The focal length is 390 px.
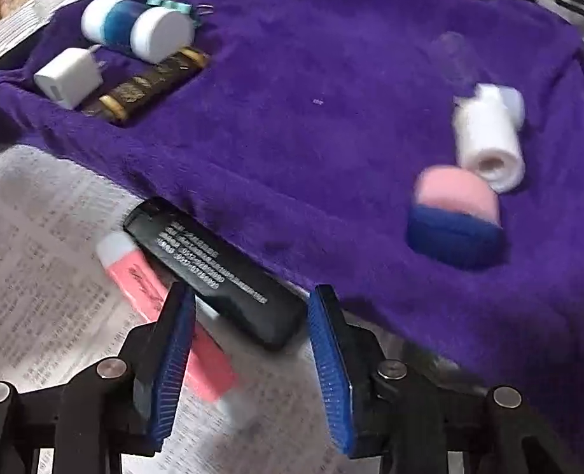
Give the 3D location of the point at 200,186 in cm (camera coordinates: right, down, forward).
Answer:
(-3.0, -1.7, 12.6)

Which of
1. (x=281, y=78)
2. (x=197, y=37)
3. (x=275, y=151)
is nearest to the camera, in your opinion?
(x=275, y=151)

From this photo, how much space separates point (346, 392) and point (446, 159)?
128mm

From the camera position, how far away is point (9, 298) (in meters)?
0.137

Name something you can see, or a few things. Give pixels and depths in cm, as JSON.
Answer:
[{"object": "newspaper", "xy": [2, 272], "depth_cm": 14.3}, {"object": "purple towel", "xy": [340, 145], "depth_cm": 17.4}, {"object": "pink tube", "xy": [142, 272], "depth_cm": 13.4}]

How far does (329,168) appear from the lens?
0.550 feet

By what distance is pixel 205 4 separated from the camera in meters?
0.255

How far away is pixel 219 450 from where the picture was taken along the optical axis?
0.113 meters

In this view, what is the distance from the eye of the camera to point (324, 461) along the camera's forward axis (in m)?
0.112

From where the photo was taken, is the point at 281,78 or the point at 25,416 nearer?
the point at 25,416

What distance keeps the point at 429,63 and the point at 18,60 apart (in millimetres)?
264

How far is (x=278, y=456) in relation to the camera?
11.3cm

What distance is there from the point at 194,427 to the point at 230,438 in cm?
1.3

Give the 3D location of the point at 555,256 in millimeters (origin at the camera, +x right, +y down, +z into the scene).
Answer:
(102, 10, 127)

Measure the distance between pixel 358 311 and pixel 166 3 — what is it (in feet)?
0.751

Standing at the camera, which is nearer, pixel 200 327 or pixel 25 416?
pixel 25 416

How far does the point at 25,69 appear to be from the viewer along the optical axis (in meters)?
0.181

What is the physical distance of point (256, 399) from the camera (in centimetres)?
12.3
